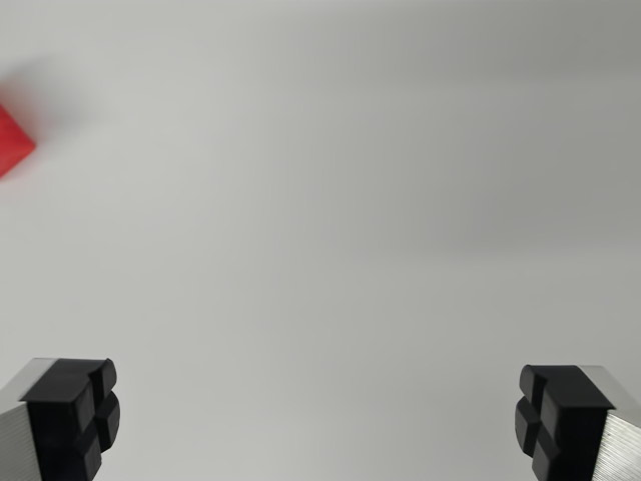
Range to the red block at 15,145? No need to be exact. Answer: The red block at 15,145 sits about 36 cm away.
